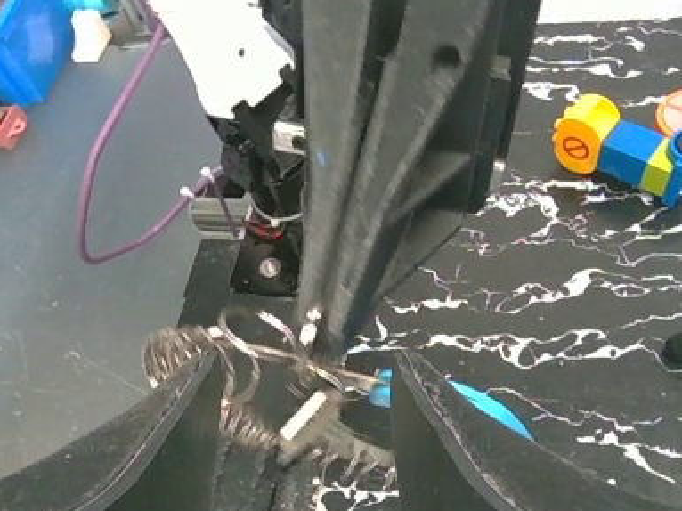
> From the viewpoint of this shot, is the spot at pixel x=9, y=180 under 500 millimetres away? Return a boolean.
false
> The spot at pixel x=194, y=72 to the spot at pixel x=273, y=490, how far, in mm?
approx. 315 millimetres
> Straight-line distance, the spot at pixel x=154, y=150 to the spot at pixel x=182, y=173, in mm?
approx. 56 millimetres
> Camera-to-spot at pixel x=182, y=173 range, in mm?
approx. 711 millimetres
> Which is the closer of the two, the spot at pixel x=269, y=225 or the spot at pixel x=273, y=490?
the spot at pixel x=273, y=490
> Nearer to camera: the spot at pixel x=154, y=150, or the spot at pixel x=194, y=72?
the spot at pixel x=194, y=72
